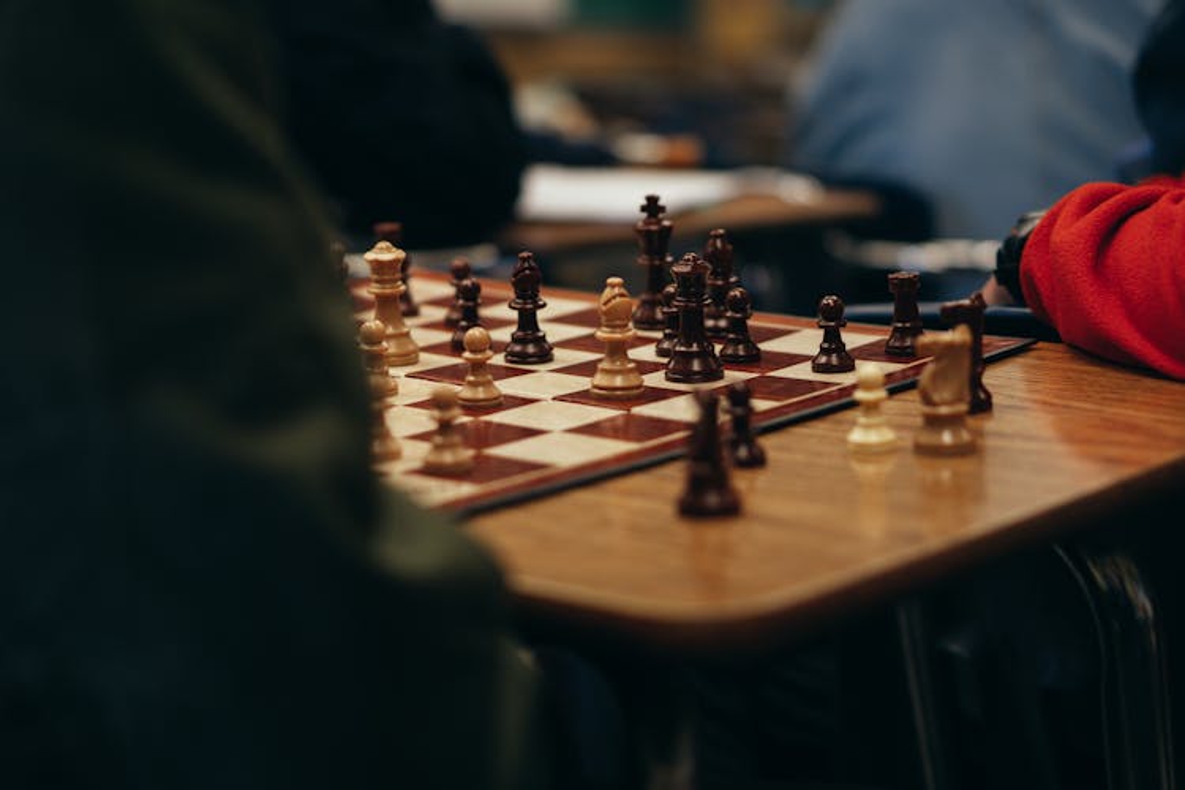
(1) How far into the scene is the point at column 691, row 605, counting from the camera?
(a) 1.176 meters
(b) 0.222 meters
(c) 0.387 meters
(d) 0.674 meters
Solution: (a) 1.176 meters
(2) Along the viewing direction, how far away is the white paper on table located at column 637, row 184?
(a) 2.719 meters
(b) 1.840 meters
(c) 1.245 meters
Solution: (a) 2.719 meters
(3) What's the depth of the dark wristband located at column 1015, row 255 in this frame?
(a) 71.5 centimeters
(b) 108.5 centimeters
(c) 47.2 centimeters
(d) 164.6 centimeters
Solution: (d) 164.6 centimeters
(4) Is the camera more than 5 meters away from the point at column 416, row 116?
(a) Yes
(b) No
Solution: (b) No
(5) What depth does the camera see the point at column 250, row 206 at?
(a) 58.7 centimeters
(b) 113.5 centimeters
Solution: (b) 113.5 centimeters
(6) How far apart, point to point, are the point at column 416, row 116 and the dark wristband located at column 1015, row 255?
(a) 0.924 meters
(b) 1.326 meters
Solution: (a) 0.924 meters
